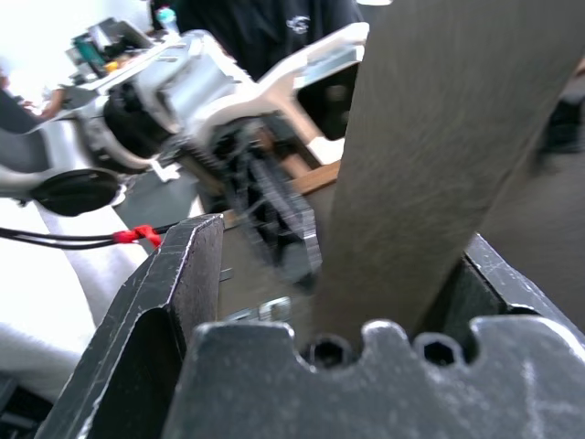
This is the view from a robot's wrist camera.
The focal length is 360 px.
(1) Is the camera more than 10 cm away from the spot at pixel (149, 279)? (Y/N)
Solution: N
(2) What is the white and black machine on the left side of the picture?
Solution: A robot arm
(3) The spot at pixel (304, 113) — depth (cm)?
Solution: 17.2
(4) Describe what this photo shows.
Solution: Dark, worn gripper jaws fill the bottom of the view, with a broad grey-brown slab rising up between them. Behind it, a white and black robot arm reaches in from the left, and someone in dark clothing is at the top. The background is blurry, with a cluttered surface at the upper left.
(5) How far from the camera would you say the point seen at (438, 155) is (cm)?
Solution: 6.3
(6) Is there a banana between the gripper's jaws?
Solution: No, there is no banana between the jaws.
(7) Say whether the spot at pixel (181, 337) sits closer to the lens than the spot at pixel (319, 80) does. (Y/N)
Solution: Y
